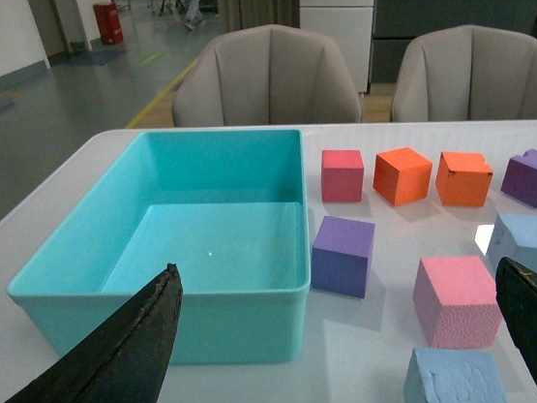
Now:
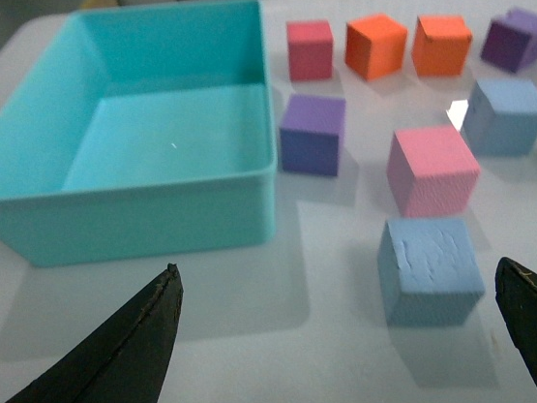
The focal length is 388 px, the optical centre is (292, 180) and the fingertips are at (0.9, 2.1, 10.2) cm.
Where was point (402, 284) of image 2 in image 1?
out of view
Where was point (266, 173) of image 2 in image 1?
[299, 292]
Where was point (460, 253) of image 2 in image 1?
[490, 391]
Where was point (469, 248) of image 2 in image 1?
[500, 386]
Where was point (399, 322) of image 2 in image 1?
out of view
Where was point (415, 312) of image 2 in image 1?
out of view
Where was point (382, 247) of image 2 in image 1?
[409, 377]
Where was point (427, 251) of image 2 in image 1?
[456, 385]
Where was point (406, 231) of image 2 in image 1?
[434, 361]
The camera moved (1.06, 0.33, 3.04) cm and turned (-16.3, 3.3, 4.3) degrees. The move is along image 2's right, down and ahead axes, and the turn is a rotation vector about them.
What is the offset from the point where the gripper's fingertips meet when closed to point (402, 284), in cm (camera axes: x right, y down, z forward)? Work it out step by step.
In image 1: out of view, so can't triangulate
Depth by eye: about 25.6 cm
Right of the camera = (x - centre x) * depth / focal length = (402 - 292) * 25.6 / 388 = 7.3 cm
Down from the camera = (y - centre y) * depth / focal length = (284 - 180) * 25.6 / 388 = 6.9 cm
Offset = (right, down, depth) - fingertips = (7.3, 6.9, 25.6) - (0.9, 2.1, 10.2) = (6.4, 4.8, 15.4) cm
Is that point where the fingertips would close? no
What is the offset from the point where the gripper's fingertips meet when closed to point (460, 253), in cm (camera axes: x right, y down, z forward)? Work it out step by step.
In image 1: (490, 391)
Lens distortion: small
Corrected for the turn = (490, 391) rotated by (16.3, -3.3, -4.3) degrees = (455, 249)
Parallax in x = 455 - 460 = -5 px, too small to triangulate
Depth by eye: about 26.9 cm
Right of the camera = (x - centre x) * depth / focal length = (460 - 292) * 26.9 / 388 = 11.6 cm
Down from the camera = (y - centre y) * depth / focal length = (253 - 180) * 26.9 / 388 = 5.1 cm
Offset = (right, down, depth) - fingertips = (11.6, 5.1, 26.9) - (0.9, 2.1, 10.2) = (10.7, 3.0, 16.7) cm
Is that point where the fingertips would close? no
